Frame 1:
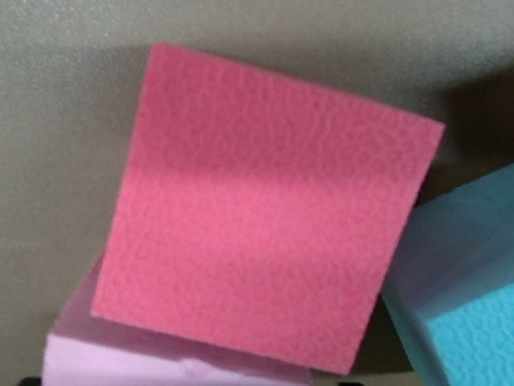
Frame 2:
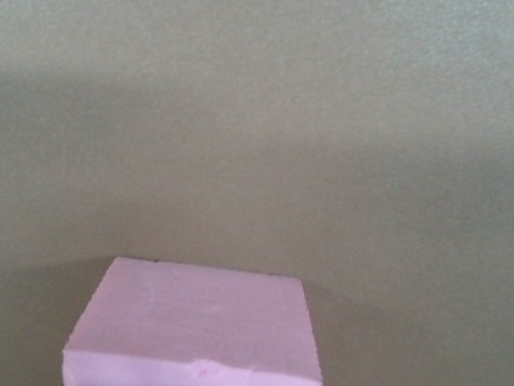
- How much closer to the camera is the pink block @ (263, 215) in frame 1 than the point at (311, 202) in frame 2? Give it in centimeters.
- 6cm
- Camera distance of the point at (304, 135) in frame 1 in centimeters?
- 10cm
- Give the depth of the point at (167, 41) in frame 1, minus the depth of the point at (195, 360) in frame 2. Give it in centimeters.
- 3cm
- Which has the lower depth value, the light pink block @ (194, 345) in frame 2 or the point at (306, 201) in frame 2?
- the light pink block @ (194, 345) in frame 2
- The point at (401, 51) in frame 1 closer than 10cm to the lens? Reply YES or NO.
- NO
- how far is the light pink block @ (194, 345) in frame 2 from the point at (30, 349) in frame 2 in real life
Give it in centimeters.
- 8cm
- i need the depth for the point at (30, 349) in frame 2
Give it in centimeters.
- 18cm
